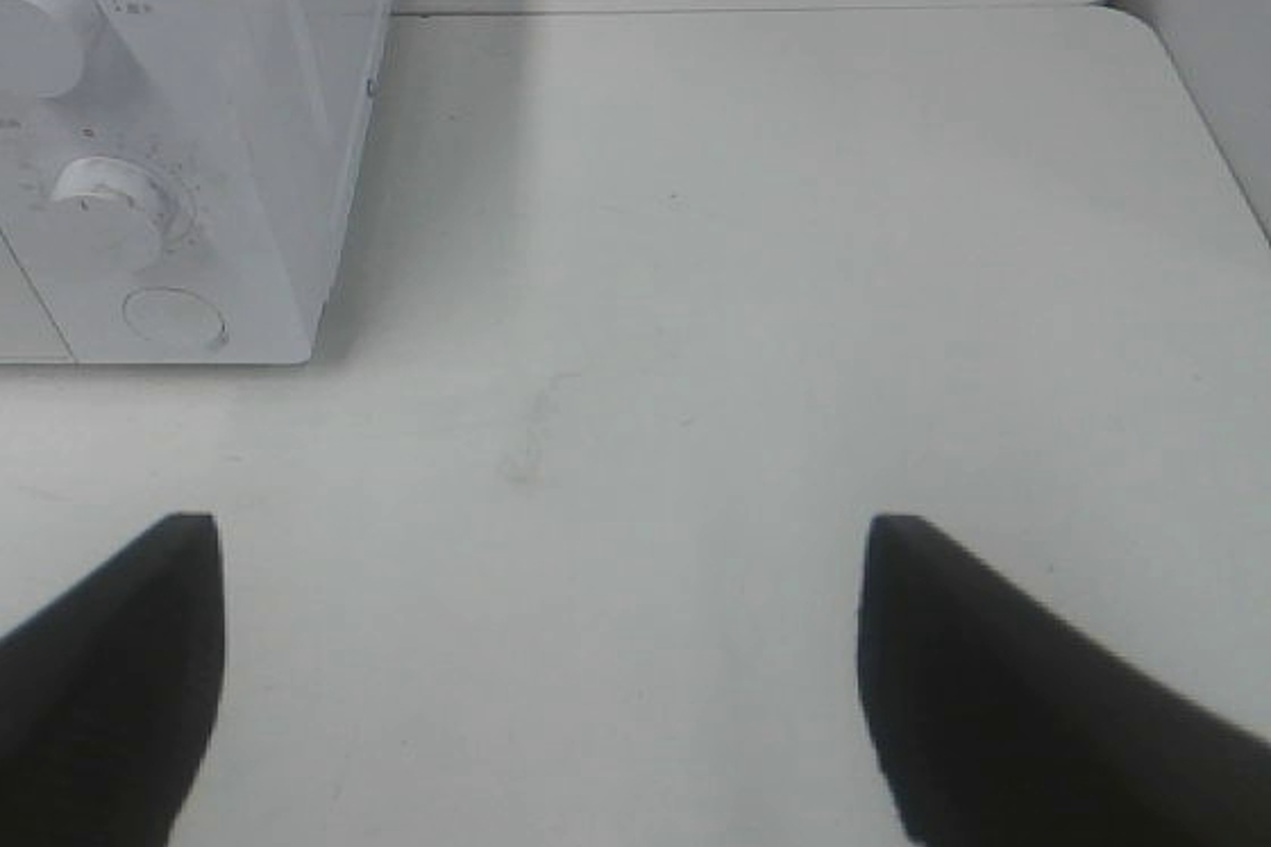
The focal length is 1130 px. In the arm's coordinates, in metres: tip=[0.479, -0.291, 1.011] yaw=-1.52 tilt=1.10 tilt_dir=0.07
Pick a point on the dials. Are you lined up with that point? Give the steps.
Dials: pixel (12, 12)
Where the gripper would land, going straight down: below the picture
Gap right in the picture ≈ -0.136 m
Gap up in the picture ≈ 0.197 m
Picture right, in the arm's axes = (cos(yaw), sin(yaw)) = (cos(-1.52), sin(-1.52)) = (0.051, -0.999)
Picture up, in the arm's axes = (-sin(yaw), cos(yaw)) = (0.999, 0.051)
Move = gap right × picture right + gap up × picture up = -0.136 × (0.051, -0.999) + 0.197 × (0.999, 0.051) = (0.190, 0.146) m
Goal = tip + move = (0.479, -0.291) + (0.190, 0.146) = (0.669, -0.145) m
Distance to move = √(0.190² + 0.146²) = 0.240 m
Lined up (within 0.02 m)? 0.240 ≥ 0.02, so no
